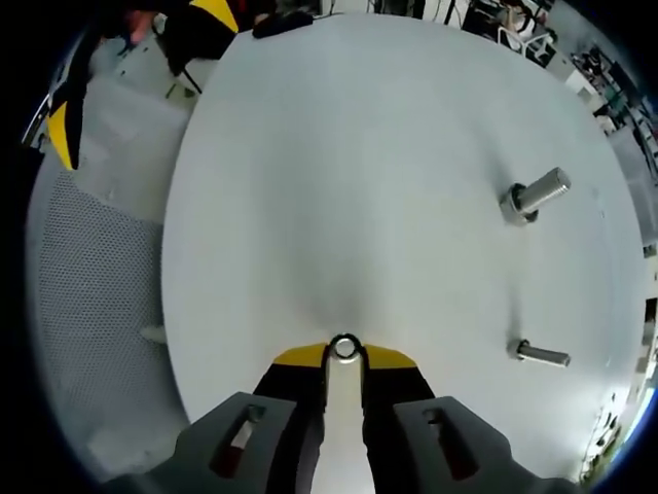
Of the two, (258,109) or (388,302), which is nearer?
(388,302)

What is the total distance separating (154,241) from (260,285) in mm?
125

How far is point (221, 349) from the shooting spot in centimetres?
13.1

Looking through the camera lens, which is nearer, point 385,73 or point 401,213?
point 401,213

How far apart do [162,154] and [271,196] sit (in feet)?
0.518

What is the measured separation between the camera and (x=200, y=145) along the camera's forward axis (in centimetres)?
16.6

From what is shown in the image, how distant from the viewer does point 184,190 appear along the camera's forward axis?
15.7 cm

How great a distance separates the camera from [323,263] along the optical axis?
0.139 metres

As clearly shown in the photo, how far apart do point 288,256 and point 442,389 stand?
5.64 inches

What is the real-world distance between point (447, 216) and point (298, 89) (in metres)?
0.184

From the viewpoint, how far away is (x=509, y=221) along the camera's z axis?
0.450ft

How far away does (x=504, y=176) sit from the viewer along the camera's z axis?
14.6 cm

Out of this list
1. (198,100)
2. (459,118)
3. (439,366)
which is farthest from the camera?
(198,100)

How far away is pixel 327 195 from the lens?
14.8 cm

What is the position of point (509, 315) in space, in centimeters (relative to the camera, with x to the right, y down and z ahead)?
(13.3, 4.8, 12.5)

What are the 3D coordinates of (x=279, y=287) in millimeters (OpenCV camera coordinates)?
(-37, 23, 137)

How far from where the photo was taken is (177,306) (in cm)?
13.8

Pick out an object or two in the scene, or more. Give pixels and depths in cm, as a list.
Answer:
- washer [346,347]: 12.6 cm
